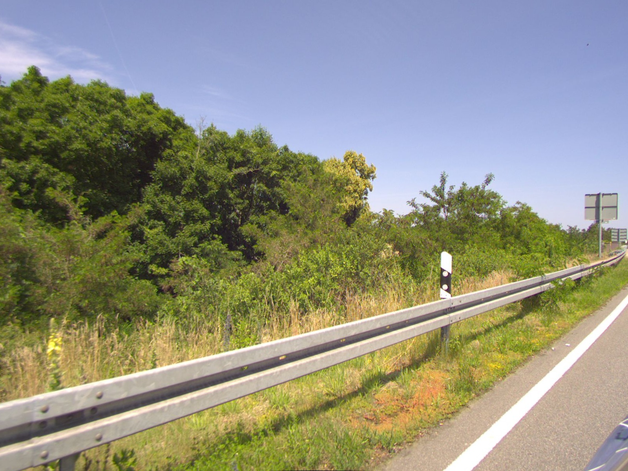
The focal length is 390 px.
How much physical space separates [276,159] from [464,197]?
509 inches

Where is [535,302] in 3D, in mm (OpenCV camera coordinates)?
(4267, 1239, 7474)

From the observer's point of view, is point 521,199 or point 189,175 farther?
point 521,199

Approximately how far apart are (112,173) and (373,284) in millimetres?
22645

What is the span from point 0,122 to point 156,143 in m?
10.4

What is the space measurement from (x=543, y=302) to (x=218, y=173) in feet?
70.1

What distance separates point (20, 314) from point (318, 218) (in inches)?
278

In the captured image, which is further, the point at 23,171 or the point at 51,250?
the point at 23,171

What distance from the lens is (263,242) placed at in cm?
1106

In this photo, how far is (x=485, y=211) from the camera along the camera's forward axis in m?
24.1

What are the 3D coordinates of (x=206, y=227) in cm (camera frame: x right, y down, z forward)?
(-655, -49, 2377)

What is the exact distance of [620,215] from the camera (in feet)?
82.0

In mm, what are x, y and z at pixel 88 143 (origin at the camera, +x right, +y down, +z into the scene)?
(-12095, -4749, 21013)

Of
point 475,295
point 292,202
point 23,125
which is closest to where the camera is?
point 475,295

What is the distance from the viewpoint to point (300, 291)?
7937 millimetres

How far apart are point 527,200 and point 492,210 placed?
40.9 feet

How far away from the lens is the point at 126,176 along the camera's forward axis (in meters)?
28.0

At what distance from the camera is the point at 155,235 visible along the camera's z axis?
74.9ft

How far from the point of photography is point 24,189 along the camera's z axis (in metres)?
22.6

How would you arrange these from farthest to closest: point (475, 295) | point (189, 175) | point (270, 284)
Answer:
point (189, 175)
point (475, 295)
point (270, 284)

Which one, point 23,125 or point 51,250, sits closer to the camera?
point 51,250

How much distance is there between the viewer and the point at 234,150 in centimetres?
2810

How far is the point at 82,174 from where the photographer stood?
23.1m
